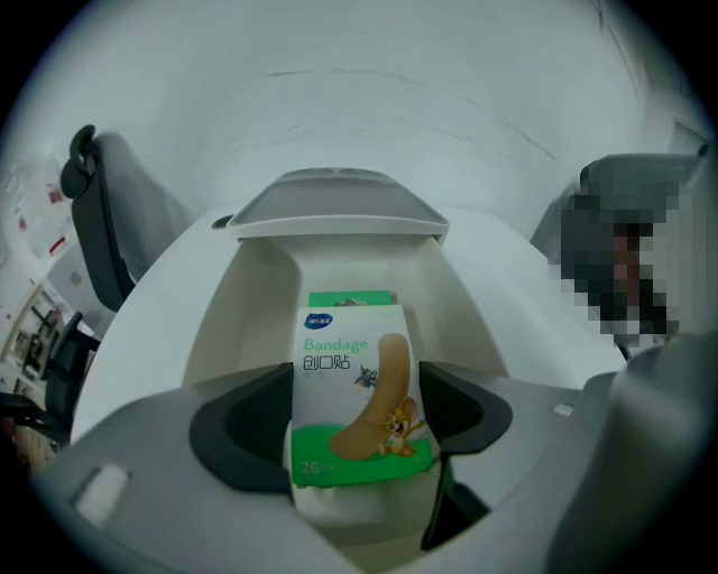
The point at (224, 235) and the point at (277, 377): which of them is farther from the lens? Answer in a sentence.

Comparing the point at (277, 377) and the point at (224, 235), the more distant object is the point at (224, 235).

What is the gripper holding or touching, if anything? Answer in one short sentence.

The gripper is holding a box of bandages between its fingers.

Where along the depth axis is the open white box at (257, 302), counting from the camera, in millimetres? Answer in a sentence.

The range from the camera to the open white box at (257, 302) is 142 millimeters.

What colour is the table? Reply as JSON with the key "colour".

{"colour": "white"}

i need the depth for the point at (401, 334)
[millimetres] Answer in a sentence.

The depth of the point at (401, 334) is 96 millimeters.

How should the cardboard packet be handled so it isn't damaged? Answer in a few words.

Grip it gently by its sides.

